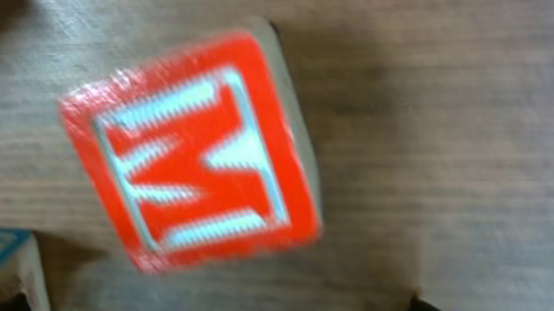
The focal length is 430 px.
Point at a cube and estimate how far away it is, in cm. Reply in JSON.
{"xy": [187, 131], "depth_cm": 5.7}
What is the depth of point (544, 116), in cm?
7.5
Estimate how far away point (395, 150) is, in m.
0.08
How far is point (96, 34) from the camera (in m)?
0.09
